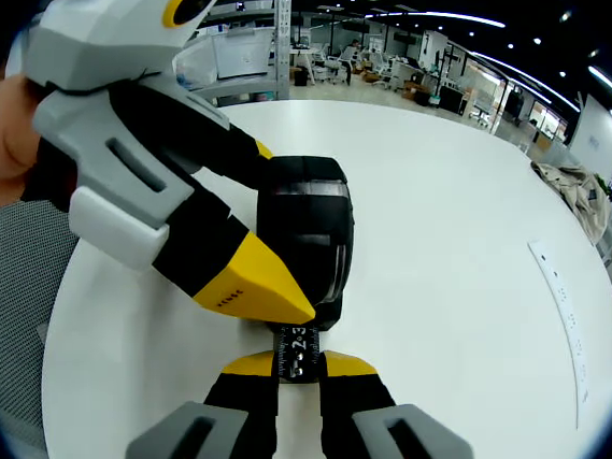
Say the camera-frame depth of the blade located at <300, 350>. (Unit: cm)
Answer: 10.7 cm
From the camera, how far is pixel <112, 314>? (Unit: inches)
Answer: 4.9 in
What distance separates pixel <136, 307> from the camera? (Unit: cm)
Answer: 13.3 cm
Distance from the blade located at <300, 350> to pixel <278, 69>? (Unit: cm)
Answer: 95.5 cm
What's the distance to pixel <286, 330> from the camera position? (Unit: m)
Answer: 0.115 m
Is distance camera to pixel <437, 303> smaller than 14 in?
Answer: yes
